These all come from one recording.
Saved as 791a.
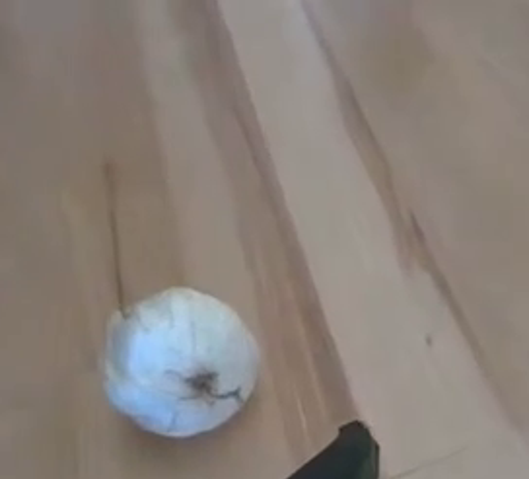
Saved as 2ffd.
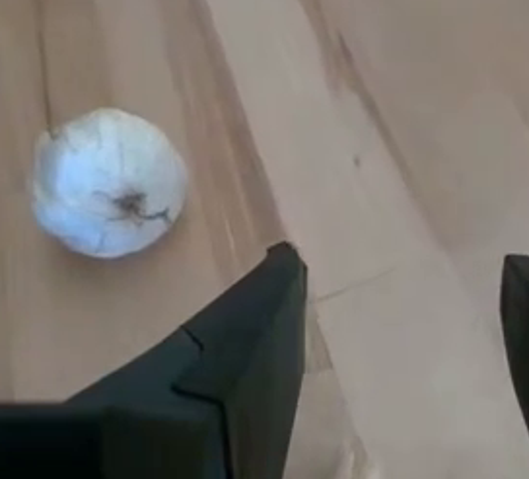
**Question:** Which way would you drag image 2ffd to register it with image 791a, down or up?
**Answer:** Down.

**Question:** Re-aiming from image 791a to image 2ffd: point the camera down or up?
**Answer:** Down.

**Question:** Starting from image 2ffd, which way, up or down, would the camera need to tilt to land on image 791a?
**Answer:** Up.

